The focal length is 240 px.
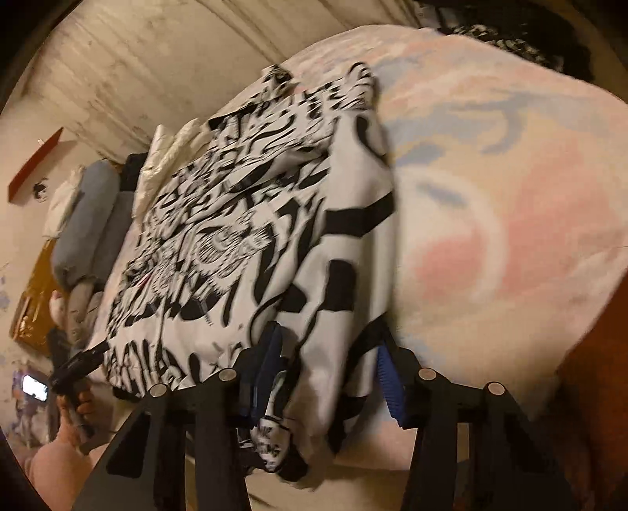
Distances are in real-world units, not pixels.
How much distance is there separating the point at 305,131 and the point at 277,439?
0.431 metres

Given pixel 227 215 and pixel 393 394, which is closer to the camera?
pixel 393 394

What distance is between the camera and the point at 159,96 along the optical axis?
129.3 centimetres

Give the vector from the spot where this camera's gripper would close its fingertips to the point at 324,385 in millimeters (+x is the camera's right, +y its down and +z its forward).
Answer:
(2, 24, -16)

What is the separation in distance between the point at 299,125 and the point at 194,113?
1.789 m

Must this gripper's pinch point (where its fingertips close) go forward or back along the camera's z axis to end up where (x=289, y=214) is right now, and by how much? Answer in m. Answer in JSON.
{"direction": "forward", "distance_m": 0.118}

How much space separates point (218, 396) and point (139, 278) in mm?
596

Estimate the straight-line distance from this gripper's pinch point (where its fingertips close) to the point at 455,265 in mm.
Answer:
103

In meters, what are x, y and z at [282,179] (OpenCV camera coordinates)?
(-0.051, -0.121, 0.317)

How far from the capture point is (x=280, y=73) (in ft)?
2.022

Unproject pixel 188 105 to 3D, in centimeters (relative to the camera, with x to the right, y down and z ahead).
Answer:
(-107.1, -131.7, 143.8)

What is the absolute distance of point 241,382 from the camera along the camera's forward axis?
0.258 ft

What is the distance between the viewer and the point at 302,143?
309 mm

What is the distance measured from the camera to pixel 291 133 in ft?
1.355

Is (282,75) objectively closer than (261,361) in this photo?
No

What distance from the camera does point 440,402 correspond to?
62 millimetres

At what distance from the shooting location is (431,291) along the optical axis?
15.0 centimetres

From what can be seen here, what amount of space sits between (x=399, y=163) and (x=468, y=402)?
0.225 meters

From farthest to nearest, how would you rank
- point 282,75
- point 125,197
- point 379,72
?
point 125,197 > point 282,75 > point 379,72

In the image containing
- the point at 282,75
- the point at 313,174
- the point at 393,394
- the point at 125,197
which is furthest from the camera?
the point at 125,197

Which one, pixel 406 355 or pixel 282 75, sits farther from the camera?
pixel 282 75

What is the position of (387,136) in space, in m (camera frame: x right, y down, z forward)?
(0.084, -0.158, 0.257)

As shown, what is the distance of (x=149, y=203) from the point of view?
2.447 feet

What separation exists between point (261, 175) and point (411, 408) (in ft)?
1.146

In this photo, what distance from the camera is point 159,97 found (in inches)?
51.16

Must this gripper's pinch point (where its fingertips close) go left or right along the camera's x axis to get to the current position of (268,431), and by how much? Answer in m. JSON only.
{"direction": "left", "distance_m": 0.029}

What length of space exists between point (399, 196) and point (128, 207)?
1.828 metres
